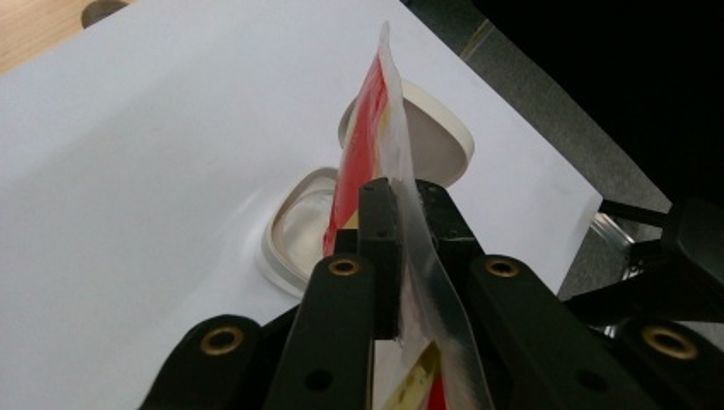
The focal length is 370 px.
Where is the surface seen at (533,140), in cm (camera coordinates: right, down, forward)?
(20.5, -7.7, 44.1)

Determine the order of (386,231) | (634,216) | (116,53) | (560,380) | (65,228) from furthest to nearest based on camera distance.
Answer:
(634,216) → (116,53) → (65,228) → (386,231) → (560,380)

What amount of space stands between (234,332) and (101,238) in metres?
0.279

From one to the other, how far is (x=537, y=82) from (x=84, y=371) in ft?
4.960

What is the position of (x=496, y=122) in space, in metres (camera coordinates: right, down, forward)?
(0.156, -0.097, 0.431)

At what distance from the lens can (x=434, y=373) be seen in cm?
7.6

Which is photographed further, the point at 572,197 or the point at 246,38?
the point at 572,197

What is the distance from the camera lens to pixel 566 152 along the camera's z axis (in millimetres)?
1350

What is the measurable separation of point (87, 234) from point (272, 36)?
242mm

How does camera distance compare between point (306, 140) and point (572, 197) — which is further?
point (572, 197)

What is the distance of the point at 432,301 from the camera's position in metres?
0.079

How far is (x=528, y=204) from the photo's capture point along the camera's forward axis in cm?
41.6

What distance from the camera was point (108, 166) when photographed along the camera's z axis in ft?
0.959

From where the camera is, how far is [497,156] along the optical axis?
0.418m

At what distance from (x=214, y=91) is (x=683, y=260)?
474 millimetres

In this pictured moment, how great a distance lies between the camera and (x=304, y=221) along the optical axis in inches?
13.09

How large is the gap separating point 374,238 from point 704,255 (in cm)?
42.7

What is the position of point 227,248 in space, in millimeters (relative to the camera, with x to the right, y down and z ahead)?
(-111, 36, 305)

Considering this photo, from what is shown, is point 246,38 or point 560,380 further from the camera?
point 246,38

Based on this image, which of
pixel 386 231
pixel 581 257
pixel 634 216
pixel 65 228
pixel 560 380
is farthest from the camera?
pixel 581 257

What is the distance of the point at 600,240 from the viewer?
136.5 cm

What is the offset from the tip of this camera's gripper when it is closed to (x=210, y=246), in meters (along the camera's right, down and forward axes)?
(-0.133, 0.032, 0.190)

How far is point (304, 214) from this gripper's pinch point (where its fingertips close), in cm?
23.1

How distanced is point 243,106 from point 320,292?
311 mm

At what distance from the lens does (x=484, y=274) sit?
2.86 inches

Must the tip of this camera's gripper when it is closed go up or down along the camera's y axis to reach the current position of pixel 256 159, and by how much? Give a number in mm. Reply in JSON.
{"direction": "up", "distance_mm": 43}

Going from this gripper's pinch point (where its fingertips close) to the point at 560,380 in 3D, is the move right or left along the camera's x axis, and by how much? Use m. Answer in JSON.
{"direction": "right", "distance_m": 0.017}
